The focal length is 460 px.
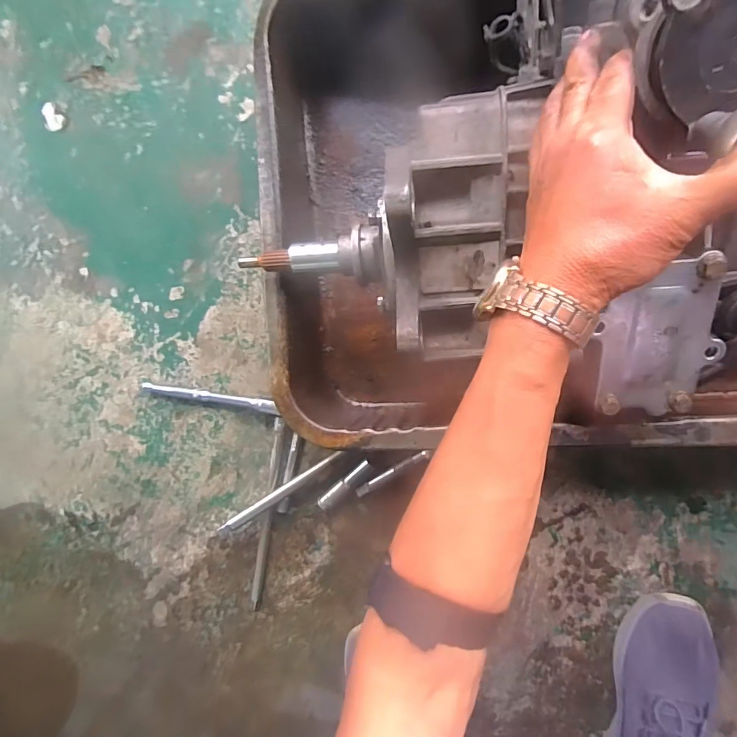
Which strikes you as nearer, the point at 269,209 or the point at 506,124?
the point at 506,124

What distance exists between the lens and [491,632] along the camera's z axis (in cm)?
50.8

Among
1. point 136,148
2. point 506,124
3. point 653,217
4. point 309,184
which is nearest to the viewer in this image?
point 653,217

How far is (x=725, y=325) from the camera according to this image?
0.32 meters

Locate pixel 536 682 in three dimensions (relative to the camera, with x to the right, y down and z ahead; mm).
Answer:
(198, 370, 508)

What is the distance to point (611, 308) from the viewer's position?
1.043ft

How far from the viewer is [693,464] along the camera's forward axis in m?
0.46

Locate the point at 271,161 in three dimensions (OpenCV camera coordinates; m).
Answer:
(-0.088, -0.191, 0.441)

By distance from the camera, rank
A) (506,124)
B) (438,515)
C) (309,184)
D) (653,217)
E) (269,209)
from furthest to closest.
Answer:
(309,184)
(269,209)
(506,124)
(438,515)
(653,217)

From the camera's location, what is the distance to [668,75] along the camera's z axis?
0.775ft

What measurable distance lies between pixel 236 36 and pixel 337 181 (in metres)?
0.20

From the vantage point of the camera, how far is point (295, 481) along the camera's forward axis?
1.785 ft

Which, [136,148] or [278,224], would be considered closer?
[278,224]

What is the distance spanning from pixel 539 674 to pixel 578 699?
5.3 cm

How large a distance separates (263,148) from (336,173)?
99 millimetres

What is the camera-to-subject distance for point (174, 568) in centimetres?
61.0

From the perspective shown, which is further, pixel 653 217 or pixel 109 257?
pixel 109 257

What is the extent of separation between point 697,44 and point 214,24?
1.671 ft

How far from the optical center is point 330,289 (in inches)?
20.84

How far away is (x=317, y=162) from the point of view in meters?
0.53

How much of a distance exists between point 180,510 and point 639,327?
0.56 metres

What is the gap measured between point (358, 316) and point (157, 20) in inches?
15.85

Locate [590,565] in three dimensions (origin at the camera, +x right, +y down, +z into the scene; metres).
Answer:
(0.254, 0.225, 0.492)
